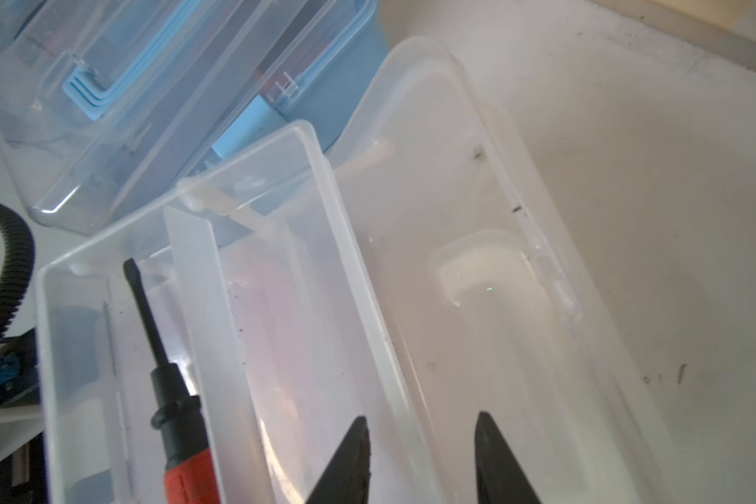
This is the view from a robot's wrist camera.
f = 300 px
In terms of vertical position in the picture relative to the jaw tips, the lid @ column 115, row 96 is further up.
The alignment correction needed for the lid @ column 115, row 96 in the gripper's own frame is 6.8 inches left and 3.6 inches up.
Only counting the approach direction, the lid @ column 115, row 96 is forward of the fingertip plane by 5.3 inches.
